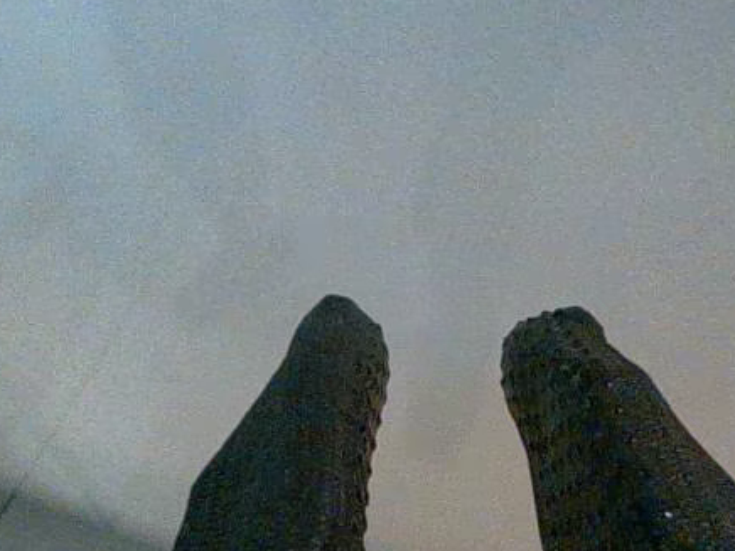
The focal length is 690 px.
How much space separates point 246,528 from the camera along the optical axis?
0.201ft

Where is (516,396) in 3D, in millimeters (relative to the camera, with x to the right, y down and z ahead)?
(22, 18, 97)

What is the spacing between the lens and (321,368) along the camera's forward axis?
0.08 metres

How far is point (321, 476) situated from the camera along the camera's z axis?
65 mm

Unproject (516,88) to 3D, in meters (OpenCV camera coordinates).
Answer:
(0.033, -0.041, 0.150)

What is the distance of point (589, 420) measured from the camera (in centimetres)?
7.2

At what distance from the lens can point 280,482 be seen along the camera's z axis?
0.06 metres

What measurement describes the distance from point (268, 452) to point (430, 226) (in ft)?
0.42

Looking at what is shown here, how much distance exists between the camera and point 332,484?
6.5 centimetres

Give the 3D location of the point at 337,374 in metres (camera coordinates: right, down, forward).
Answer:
(-0.003, 0.011, 0.079)

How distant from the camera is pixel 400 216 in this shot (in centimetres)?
18.9

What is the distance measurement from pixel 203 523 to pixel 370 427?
0.02 m

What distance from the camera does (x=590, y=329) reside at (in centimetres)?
8.9

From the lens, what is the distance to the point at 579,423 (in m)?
0.07
